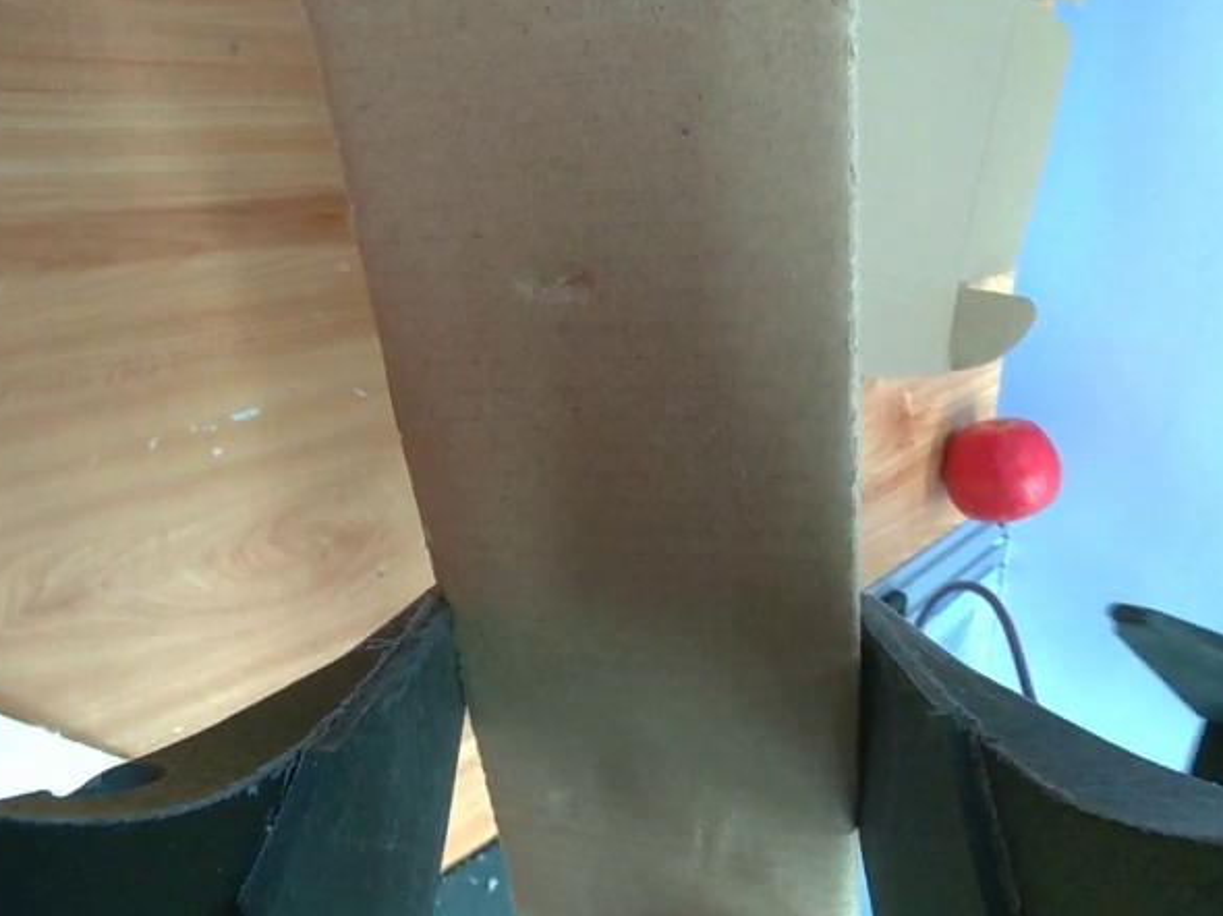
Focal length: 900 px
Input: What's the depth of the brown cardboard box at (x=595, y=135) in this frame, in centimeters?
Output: Around 9.7 centimeters.
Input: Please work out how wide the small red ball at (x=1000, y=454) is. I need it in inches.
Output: I'd put it at 3.1 inches.
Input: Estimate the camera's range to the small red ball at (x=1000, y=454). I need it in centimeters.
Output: It's roughly 62.8 centimeters from the lens.
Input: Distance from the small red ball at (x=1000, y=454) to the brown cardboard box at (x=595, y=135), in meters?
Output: Approximately 0.583 meters.
